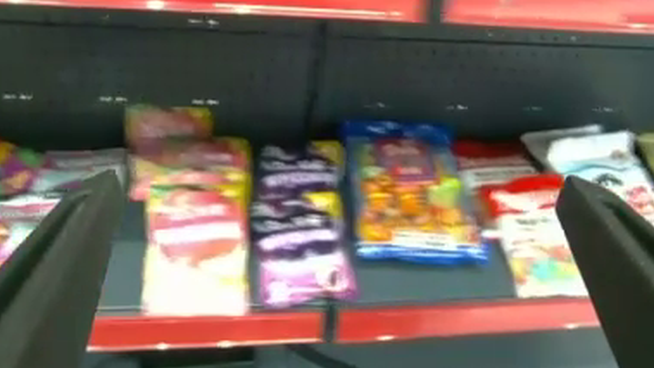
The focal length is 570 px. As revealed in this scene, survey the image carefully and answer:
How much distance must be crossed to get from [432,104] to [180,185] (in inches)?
14.94

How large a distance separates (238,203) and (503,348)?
676mm

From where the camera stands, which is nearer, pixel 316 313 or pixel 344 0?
pixel 344 0

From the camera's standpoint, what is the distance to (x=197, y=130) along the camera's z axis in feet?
2.605

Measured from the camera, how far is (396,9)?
36.3cm

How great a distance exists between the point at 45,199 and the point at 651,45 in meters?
0.832

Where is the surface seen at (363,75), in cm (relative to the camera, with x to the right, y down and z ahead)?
(4.7, -14.4, 78.5)

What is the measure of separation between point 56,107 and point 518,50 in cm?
62.3

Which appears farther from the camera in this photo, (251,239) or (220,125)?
(220,125)

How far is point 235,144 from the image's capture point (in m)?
0.787

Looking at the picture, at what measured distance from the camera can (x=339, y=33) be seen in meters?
0.731

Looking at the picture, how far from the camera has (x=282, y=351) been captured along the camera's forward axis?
102.0 centimetres

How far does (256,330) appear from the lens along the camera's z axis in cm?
63.8

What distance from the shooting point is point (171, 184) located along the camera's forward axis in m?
0.694

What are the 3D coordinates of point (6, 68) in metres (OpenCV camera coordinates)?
(-0.395, -0.141, 0.694)

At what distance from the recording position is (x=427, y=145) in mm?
812

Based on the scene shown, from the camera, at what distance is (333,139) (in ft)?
2.777

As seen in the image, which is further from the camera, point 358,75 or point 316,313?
point 358,75

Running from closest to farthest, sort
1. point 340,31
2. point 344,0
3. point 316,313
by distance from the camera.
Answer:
point 344,0
point 316,313
point 340,31

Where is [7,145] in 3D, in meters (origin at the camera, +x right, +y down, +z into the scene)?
(-0.418, -0.049, 0.734)

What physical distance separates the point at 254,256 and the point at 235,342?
10.3cm

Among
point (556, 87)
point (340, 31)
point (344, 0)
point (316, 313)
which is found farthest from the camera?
point (556, 87)

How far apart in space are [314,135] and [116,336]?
39.2cm
